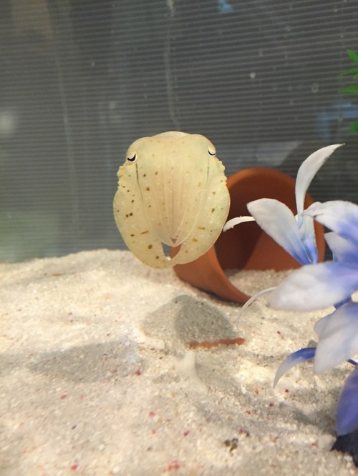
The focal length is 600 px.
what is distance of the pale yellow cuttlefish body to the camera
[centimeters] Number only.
26.7
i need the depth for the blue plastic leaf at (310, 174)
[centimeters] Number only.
27.7
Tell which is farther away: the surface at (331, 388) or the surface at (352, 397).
surface at (331, 388)
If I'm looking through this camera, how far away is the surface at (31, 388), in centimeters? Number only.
30.2
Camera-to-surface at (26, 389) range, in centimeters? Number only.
30.2
